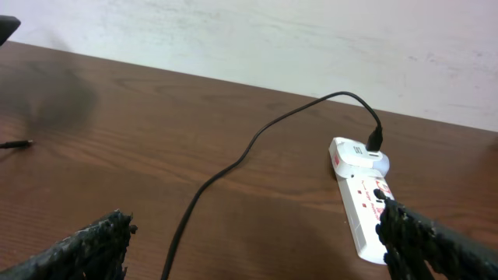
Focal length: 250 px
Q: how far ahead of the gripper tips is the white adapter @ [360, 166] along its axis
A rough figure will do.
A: ~211 millimeters
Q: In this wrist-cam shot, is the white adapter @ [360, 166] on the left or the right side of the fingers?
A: right
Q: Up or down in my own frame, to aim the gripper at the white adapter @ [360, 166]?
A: down
